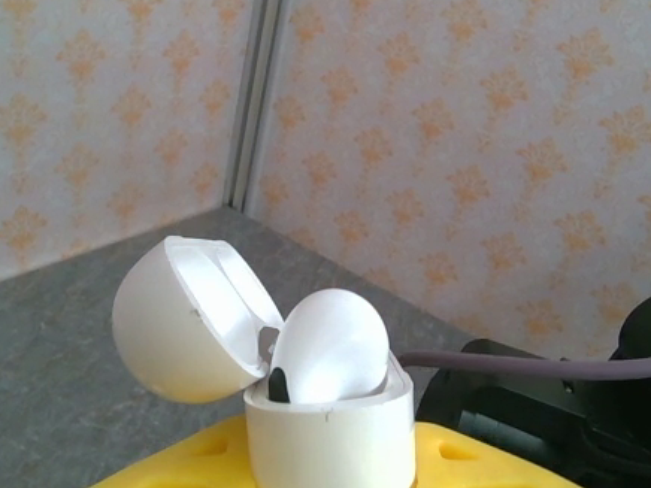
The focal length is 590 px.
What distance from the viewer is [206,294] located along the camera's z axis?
0.07 metres

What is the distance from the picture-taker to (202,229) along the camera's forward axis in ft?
2.66

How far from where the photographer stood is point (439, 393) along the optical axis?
0.29 meters

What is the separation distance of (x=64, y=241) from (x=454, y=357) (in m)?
0.57

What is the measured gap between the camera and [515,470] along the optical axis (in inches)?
2.83

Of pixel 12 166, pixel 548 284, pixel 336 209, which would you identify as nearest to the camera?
pixel 12 166

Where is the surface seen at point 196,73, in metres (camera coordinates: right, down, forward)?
(-0.169, -0.223, 0.766)

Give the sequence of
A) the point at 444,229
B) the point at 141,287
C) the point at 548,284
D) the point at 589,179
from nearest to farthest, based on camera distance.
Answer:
the point at 141,287, the point at 589,179, the point at 548,284, the point at 444,229

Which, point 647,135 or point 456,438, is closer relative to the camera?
point 456,438

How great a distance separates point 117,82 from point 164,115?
9.2cm

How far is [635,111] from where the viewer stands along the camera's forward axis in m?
0.61

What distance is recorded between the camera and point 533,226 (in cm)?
70.3

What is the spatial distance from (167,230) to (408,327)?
0.34 metres

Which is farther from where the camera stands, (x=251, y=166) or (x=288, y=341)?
(x=251, y=166)

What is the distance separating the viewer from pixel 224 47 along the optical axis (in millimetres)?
787

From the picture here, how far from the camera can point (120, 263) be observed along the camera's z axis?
0.69 m

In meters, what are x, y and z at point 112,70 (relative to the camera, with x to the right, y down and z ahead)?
(-0.239, -0.195, 0.658)

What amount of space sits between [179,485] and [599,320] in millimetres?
711

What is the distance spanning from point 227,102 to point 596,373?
27.43 inches

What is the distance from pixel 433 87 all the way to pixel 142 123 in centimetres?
36.3

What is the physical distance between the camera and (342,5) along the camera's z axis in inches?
29.77

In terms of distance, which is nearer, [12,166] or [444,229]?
[12,166]

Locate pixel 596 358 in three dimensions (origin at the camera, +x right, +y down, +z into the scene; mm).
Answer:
(327, 139, 704)
